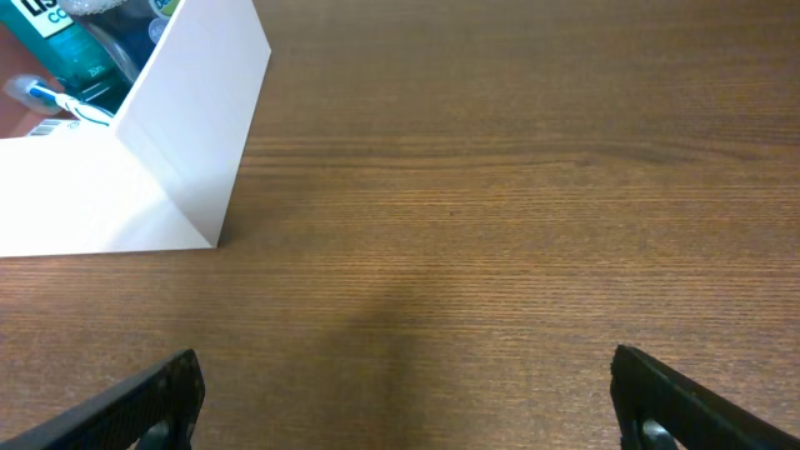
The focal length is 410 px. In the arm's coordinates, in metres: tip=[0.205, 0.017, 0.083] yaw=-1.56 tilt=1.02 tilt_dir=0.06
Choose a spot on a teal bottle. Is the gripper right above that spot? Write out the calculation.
Teal bottle: at (59, 43)
Spot straight below the gripper: (416, 428)
Error right in the image ~ -0.209 m
Error up in the image ~ 0.203 m
Image right, in the arm's axes = (cos(yaw), sin(yaw)) = (cos(-1.56), sin(-1.56)) = (0.011, -1.000)
Image up, in the arm's axes = (-sin(yaw), cos(yaw)) = (1.000, 0.011)
Move = error right * image right + error up * image up = -0.209 * (0.011, -1.000) + 0.203 * (1.000, 0.011) = (0.201, 0.211) m
Target = tip + move = (0.205, 0.017) + (0.201, 0.211) = (0.406, 0.228) m
Distance to move = sqrt(0.201**2 + 0.211**2) = 0.291 m
Lined up (within 0.02 m)? 0.291 >= 0.02, so no
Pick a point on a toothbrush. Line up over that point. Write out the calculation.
Toothbrush: at (26, 88)
Spot straight below the gripper: (416, 428)
Error right in the image ~ -0.257 m
Error up in the image ~ 0.203 m
Image right, in the arm's axes = (cos(yaw), sin(yaw)) = (cos(-1.56), sin(-1.56)) = (0.011, -1.000)
Image up, in the arm's axes = (-sin(yaw), cos(yaw)) = (1.000, 0.011)
Move = error right * image right + error up * image up = -0.257 * (0.011, -1.000) + 0.203 * (1.000, 0.011) = (0.200, 0.259) m
Target = tip + move = (0.205, 0.017) + (0.200, 0.259) = (0.405, 0.276) m
Distance to move = sqrt(0.200**2 + 0.259**2) = 0.327 m
Lined up before the move (within 0.02 m)? 0.327 >= 0.02, so no
